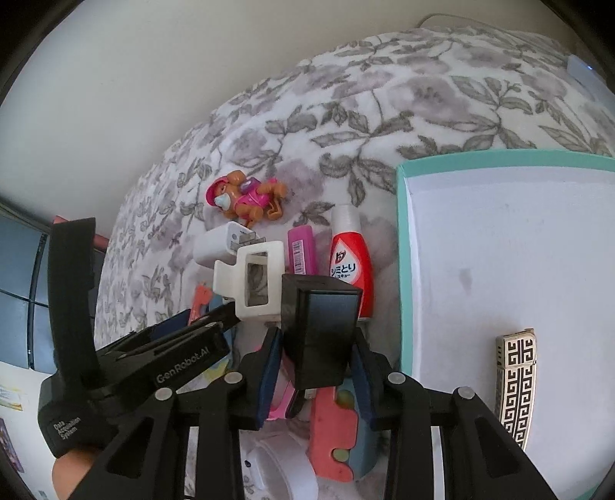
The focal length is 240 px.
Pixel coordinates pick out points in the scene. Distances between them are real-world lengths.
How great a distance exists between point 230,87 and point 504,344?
1.777 ft

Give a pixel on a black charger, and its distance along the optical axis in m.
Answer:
[319,331], 0.102 m

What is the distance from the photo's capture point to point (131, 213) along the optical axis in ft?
1.603

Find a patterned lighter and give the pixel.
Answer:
[515, 385]

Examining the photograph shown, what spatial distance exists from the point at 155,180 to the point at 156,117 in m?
0.167

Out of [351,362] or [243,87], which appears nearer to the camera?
[351,362]

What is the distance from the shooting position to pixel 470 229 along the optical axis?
0.117 meters

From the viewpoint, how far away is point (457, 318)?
111 millimetres

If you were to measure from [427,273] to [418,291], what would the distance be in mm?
12

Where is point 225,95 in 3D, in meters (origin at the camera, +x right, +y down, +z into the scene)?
(-0.175, -0.357, 0.360)

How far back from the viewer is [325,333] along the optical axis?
10.3 centimetres

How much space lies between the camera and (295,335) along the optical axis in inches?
4.12

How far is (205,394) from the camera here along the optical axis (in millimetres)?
66

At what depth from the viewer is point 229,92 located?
35.2 centimetres

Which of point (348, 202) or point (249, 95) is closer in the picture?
point (348, 202)

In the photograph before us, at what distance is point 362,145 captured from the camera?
0.160 m

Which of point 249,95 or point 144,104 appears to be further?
point 144,104

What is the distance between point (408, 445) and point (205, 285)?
0.743 feet

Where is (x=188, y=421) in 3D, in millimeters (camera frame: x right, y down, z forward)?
(-42, 52, 61)
